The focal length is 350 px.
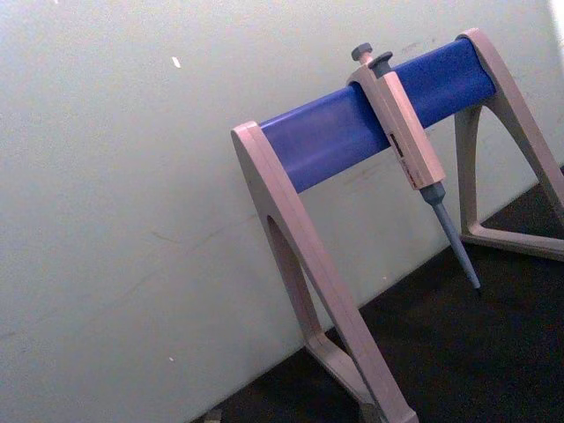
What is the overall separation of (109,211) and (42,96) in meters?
0.126

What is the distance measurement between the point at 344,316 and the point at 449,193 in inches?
13.01

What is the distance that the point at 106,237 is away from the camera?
37.0 centimetres

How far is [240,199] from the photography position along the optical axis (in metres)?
0.416

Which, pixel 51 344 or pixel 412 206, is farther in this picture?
pixel 412 206

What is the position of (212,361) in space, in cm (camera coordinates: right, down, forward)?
(-8.7, 19.2, 42.7)

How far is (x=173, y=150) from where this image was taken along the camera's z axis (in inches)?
14.97

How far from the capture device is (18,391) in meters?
0.366

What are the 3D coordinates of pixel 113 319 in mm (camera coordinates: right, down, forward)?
(-190, 127, 386)

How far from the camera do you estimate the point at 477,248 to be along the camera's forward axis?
46.0 centimetres

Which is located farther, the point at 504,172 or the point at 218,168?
the point at 504,172

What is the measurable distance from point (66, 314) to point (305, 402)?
272 mm

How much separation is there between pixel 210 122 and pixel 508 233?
394mm

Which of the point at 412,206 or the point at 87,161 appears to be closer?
the point at 87,161

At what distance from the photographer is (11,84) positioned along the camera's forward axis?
0.324 m

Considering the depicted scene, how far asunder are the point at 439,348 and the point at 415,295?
98 mm

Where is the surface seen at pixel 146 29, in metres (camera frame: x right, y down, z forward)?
(-0.140, -0.181, 0.353)

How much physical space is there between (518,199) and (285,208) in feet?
1.494

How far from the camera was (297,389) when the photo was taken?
15.28 inches

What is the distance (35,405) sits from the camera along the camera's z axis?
0.373m

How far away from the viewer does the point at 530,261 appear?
40.1cm
